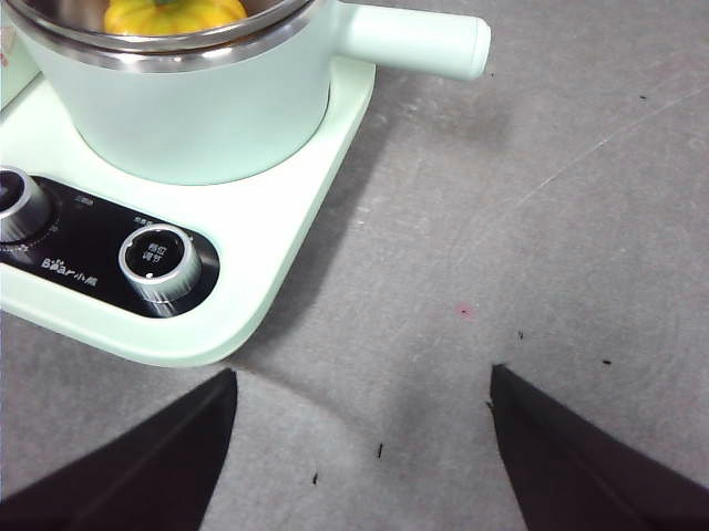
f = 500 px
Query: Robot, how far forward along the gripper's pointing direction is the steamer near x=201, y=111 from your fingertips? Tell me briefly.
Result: 0.136 m from the fingertips.
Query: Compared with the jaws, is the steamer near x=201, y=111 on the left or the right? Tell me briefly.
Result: Should be left.
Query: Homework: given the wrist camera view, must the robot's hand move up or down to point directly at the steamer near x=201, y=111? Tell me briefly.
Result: Up in the wrist-cam view.
